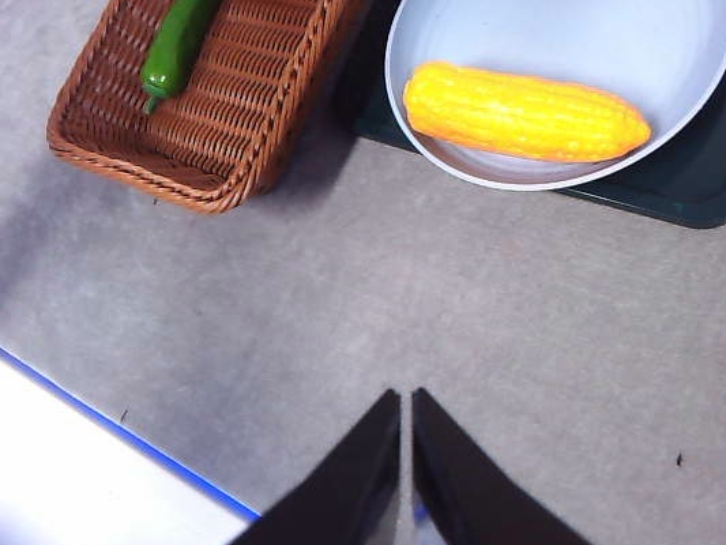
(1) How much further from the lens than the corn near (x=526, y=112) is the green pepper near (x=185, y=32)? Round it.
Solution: ~0.15 metres
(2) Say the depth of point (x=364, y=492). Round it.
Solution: ~0.08 metres
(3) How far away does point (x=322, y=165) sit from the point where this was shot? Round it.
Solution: ~0.43 metres
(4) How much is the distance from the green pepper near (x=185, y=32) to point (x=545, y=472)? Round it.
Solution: ~0.40 metres
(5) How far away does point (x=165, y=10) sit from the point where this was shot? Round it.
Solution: ~0.49 metres
